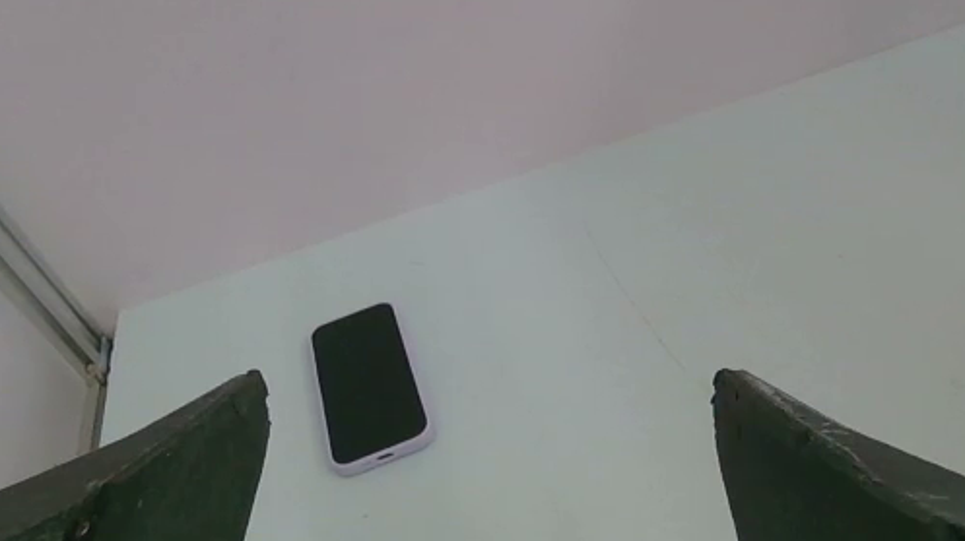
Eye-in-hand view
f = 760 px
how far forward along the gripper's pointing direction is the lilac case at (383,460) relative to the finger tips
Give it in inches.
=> The approach depth from the fingertips to the lilac case at (383,460) is about 6.6 in.
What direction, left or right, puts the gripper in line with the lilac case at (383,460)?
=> To reach the lilac case at (383,460), the hand has to go left.
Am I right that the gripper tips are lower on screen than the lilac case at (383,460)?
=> No.
